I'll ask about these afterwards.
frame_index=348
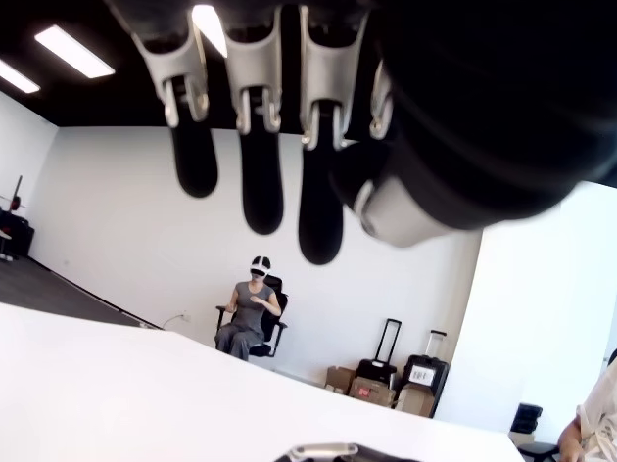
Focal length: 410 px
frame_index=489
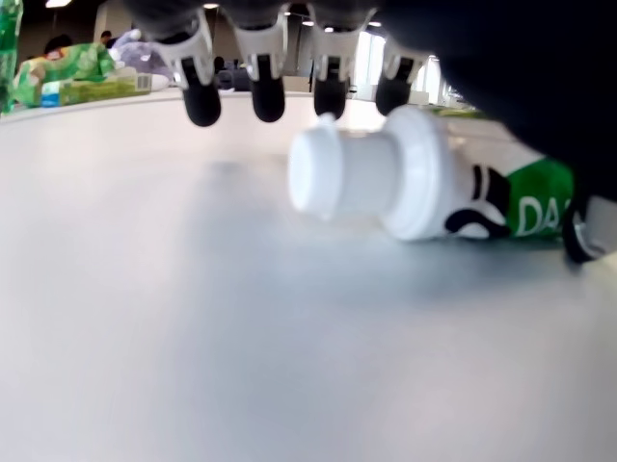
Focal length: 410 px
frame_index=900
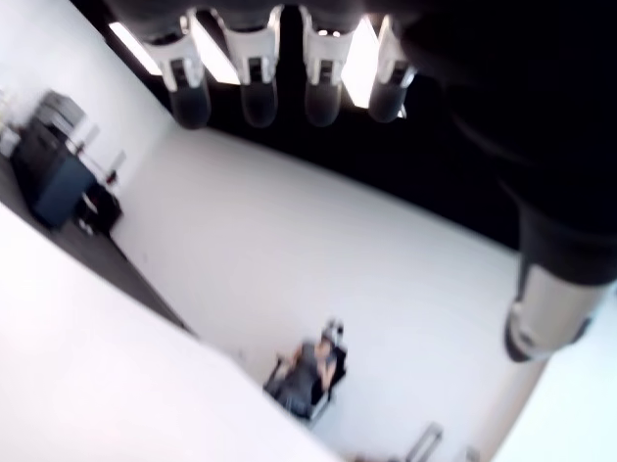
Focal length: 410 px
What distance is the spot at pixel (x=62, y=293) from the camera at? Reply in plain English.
The depth is 0.45 m.
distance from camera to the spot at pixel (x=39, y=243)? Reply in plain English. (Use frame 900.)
The depth is 0.53 m.
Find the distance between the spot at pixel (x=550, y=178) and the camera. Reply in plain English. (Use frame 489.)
Roughly 0.08 m from the viewpoint.
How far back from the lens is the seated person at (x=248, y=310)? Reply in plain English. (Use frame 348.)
I'd say 4.08 m.
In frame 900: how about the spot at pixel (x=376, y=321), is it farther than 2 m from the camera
yep
